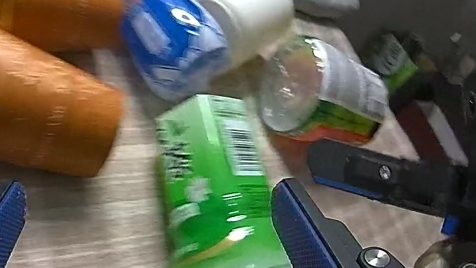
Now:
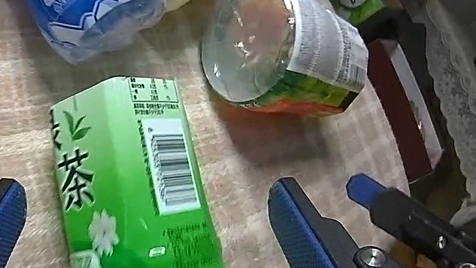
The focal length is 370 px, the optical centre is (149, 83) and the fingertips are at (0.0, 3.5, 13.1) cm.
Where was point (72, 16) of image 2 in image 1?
[171, 60]
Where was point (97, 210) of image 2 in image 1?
[194, 176]
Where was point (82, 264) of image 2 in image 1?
[182, 213]
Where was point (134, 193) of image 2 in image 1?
[218, 162]
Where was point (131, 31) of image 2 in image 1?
[208, 76]
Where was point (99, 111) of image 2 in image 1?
[195, 115]
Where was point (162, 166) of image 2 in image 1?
[236, 147]
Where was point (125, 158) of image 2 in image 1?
[213, 142]
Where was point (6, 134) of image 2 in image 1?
[121, 144]
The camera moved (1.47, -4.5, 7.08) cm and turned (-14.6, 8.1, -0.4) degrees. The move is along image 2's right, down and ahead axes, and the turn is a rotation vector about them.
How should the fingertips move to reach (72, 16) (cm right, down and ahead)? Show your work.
Match in image 1: (171, 60)
Lens distortion: small
Without the rotation = (171, 60) rotated by (14.6, -8.1, 0.4) degrees = (119, -39)
Disparity in y = -39 − 16 = -55 px
Pixels from centre = -39 − 83 = -122 px
Depth = (focal length × move down − pixels from centre × move ahead) ÷ disparity = (370 × (-4.5) − (-122) × 7.08) ÷ (-55) = (-1665 − (-863.76)) ÷ (-55) = -801.24 ÷ (-55) = 14.6 cm
Right of the camera = (x − centre x) × depth ÷ focal length = (72 − 149) × 14.6 ÷ 370 = -3.0 cm
Down from the camera = (y − centre y) × depth ÷ focal length = (16 − 83) × 14.6 ÷ 370 = -2.6 cm
Offset = (right, down, depth) − fingertips = (-3.0, -2.6, 14.6) − (0.0, 3.5, 13.1) = (-3.0, -6.1, 1.5) cm
Is that point where the fingertips would close? no
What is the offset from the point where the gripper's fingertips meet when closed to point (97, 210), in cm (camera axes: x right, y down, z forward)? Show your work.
Match in image 1: (194, 176)
Lens distortion: small
Without the rotation = (194, 176) rotated by (14.6, -8.1, 0.4) degrees = (140, 80)
Disparity in y = 80 − 210 = -130 px
Pixels from centre = 80 − 83 = -3 px
Depth = (focal length × move down − pixels from centre × move ahead) ÷ disparity = (370 × (-4.5) − (-3) × 7.08) ÷ (-130) = (-1665 − (-21.24)) ÷ (-130) = -1643.76 ÷ (-130) = 12.6 cm
Right of the camera ≈ -1.9 cm
Down from the camera ≈ 4.5 cm
Offset = (right, down, depth) − fingertips = (-1.9, 4.5, 12.6) − (0.0, 3.5, 13.1) = (-1.9, 1.0, -0.5) cm
Is that point where the fingertips would close? yes
